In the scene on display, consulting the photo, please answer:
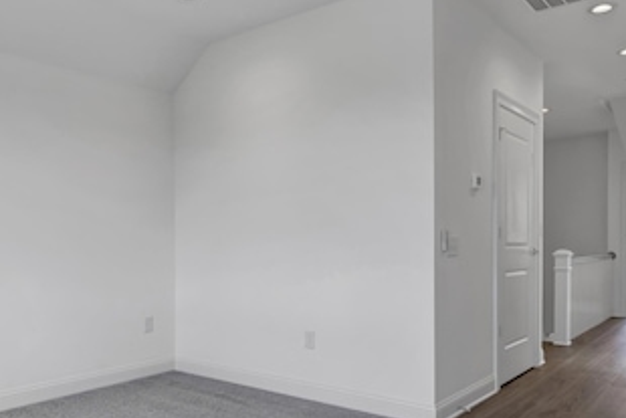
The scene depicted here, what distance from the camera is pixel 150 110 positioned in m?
4.74

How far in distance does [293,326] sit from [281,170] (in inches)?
45.8

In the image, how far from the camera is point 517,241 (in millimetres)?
4508

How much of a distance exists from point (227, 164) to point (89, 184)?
1096 millimetres

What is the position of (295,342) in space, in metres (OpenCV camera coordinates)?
(-0.13, 1.00, 3.88)

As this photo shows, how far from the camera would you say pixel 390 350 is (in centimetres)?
341

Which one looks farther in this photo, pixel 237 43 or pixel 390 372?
pixel 237 43

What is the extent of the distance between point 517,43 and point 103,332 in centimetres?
412

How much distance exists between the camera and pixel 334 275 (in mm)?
3706

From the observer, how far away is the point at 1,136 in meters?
3.76

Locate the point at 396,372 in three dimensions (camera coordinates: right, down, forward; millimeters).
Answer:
(535, 1060, 3369)

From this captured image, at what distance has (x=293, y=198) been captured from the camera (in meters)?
3.95

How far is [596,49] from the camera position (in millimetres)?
4748

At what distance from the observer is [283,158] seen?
403 cm

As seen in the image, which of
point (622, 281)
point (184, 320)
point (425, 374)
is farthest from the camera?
point (622, 281)

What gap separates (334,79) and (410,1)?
696 millimetres

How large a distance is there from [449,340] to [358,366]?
63 cm

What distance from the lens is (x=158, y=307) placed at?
15.2ft

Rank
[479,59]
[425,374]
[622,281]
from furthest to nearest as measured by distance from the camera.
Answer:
[622,281] > [479,59] > [425,374]

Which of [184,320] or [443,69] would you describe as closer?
[443,69]

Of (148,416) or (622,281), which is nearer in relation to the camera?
(148,416)

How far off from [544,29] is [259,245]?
2789mm

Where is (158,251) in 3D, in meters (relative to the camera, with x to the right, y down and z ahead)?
(-1.37, 0.39, 4.69)
